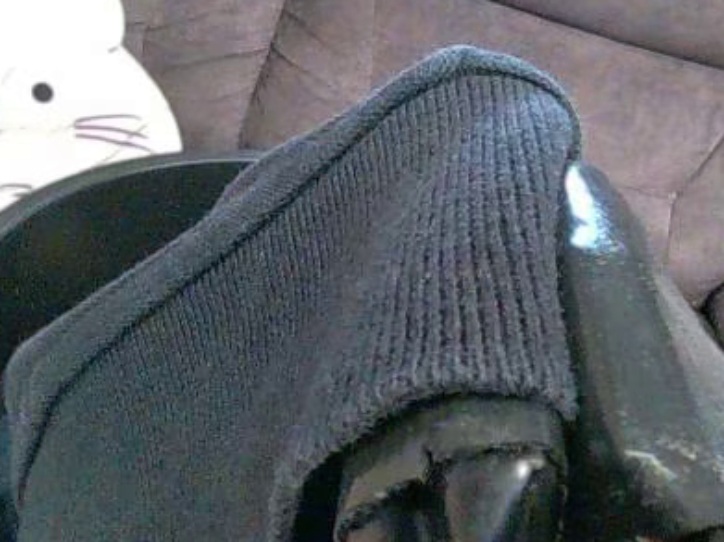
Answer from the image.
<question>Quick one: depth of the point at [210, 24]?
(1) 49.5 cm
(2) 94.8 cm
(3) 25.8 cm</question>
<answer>2</answer>
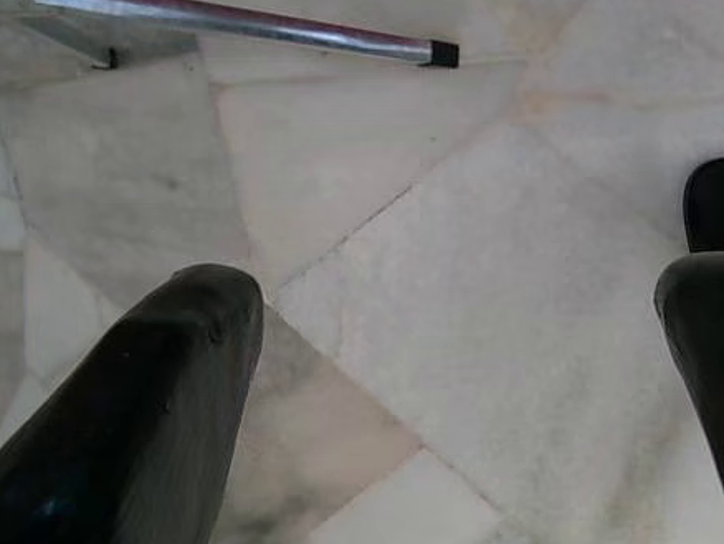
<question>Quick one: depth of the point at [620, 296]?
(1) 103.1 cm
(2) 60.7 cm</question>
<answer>2</answer>
